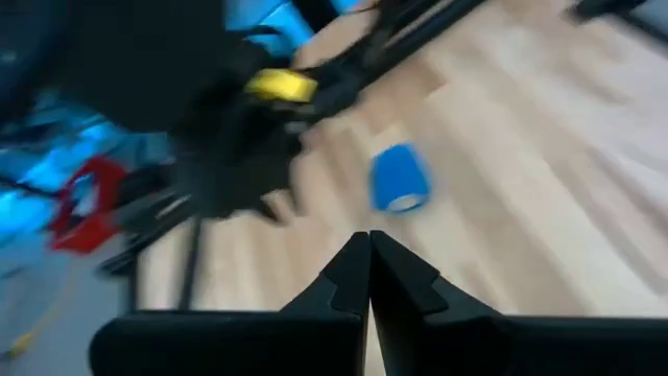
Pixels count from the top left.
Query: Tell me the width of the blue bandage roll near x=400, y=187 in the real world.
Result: 2.5 inches
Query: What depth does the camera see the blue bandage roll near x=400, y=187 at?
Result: 13.7 inches
